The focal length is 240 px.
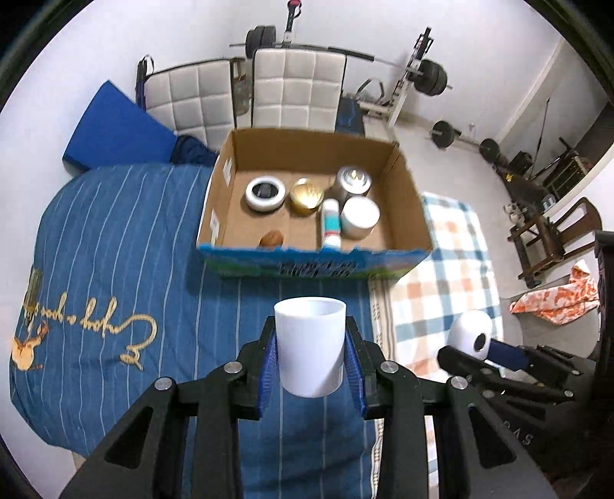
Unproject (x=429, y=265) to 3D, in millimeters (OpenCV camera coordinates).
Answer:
(239, 9, 420)

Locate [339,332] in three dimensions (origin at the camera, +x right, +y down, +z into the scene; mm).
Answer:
(14, 32, 99)

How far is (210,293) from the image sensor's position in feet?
1.133

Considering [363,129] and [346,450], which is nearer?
[346,450]

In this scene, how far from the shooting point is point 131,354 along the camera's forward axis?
28.0 cm

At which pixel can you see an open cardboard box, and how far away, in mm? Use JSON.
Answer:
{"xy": [406, 184], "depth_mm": 378}

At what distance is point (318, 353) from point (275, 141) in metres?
0.400

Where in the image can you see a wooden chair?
(553, 234)

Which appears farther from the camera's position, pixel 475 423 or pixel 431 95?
pixel 431 95

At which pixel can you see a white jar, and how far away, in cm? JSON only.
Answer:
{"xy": [360, 216], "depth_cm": 39.0}

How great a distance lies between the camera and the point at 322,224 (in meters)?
0.397

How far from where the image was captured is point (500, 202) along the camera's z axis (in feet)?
5.489

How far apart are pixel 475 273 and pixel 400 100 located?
1735 millimetres

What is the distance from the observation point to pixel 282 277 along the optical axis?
0.372 metres

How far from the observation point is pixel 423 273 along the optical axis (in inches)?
16.16

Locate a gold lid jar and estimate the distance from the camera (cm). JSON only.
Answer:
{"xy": [306, 194], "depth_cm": 41.2}

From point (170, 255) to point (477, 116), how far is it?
2803mm

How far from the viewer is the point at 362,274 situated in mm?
366

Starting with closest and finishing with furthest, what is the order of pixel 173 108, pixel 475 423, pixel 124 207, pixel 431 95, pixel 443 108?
1. pixel 475 423
2. pixel 124 207
3. pixel 173 108
4. pixel 431 95
5. pixel 443 108

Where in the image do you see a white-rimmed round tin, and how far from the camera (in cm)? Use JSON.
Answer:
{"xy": [265, 192], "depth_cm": 39.8}

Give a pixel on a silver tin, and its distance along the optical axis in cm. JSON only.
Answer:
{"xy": [352, 179], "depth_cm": 40.7}

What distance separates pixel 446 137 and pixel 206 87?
1.996 metres

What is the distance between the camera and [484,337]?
0.137 m
